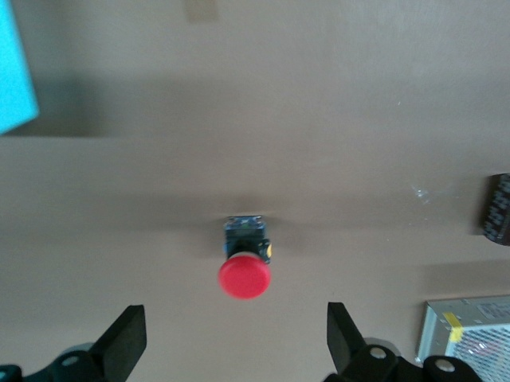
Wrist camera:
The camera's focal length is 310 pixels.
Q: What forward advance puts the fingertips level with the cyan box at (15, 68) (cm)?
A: 7.8 centimeters
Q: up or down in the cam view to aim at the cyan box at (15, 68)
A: up
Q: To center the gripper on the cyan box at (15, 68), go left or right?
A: left
